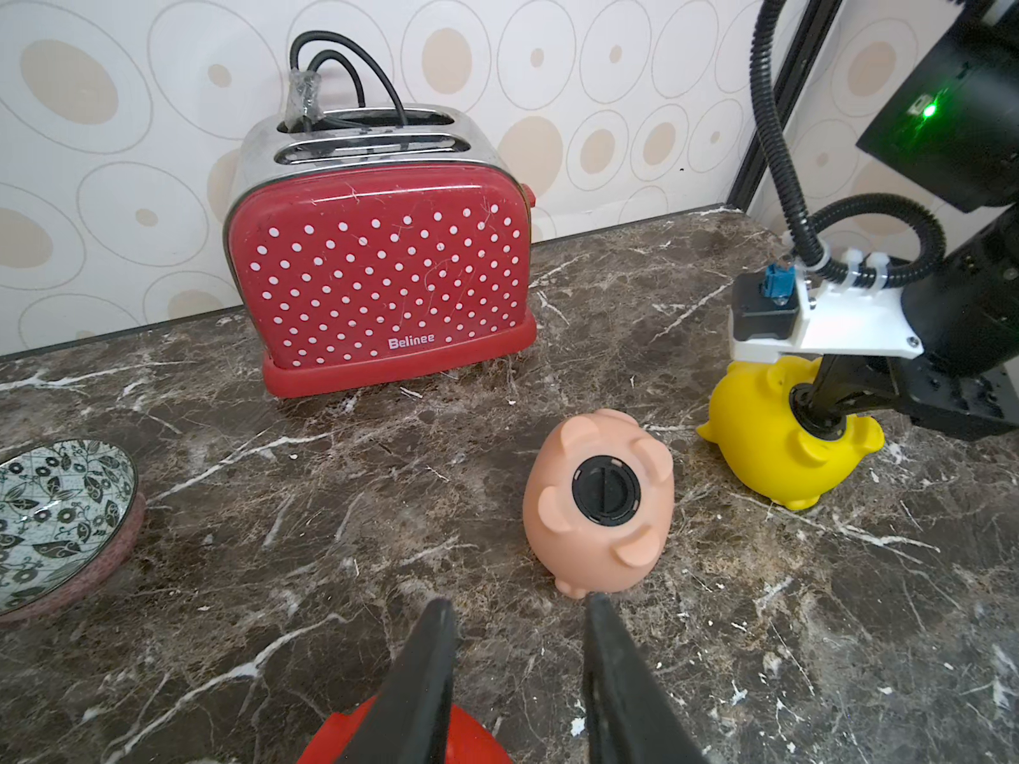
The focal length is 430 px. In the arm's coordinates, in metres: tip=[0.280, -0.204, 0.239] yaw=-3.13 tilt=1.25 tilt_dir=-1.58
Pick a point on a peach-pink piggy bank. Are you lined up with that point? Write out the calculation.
Peach-pink piggy bank: at (600, 486)
Where the gripper would land if lowered straight down: (494, 739)
Error right in the picture: about 0.064 m
Error up in the picture: about 0.118 m
Picture right, in the arm's axes = (cos(yaw), sin(yaw)) = (cos(-3.13), sin(-3.13)) = (-1.000, -0.012)
Picture up, in the arm's axes = (-sin(yaw), cos(yaw)) = (0.012, -1.000)
Move = error right * picture right + error up * picture up = 0.064 * (-1.000, -0.012) + 0.118 * (0.012, -1.000) = (-0.063, -0.119) m
New position = tip + move = (0.280, -0.204) + (-0.063, -0.119) = (0.217, -0.323) m
Length of the move = sqrt((-0.063)^2 + (-0.119)^2) = 0.135 m
Lined up (within 0.02 m)? 0.135 >= 0.02, so no
